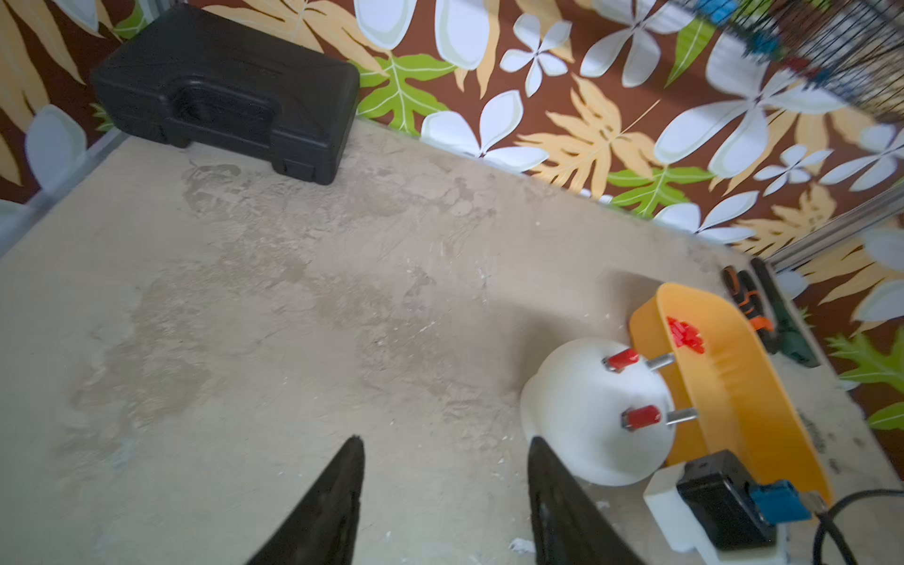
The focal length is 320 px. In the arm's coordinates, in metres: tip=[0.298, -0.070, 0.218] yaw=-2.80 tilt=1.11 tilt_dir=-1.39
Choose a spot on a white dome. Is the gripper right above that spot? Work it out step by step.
White dome: at (577, 415)
Spot straight below the gripper: (367, 495)
Error right in the image: about 0.147 m
Error up in the image: about 0.049 m
Image right, in the arm's axes = (cos(yaw), sin(yaw)) = (cos(-2.80), sin(-2.80)) = (-0.942, -0.335)
Image up, in the arm's axes = (-sin(yaw), cos(yaw)) = (0.335, -0.942)
Move = error right * image right + error up * image up = 0.147 * (-0.942, -0.335) + 0.049 * (0.335, -0.942) = (-0.122, -0.095) m
Goal = tip + move = (0.298, -0.070) + (-0.122, -0.095) = (0.176, -0.165) m
Length of the move = sqrt((-0.122)^2 + (-0.095)^2) = 0.155 m
Lined up (within 0.02 m)? 0.155 >= 0.02, so no
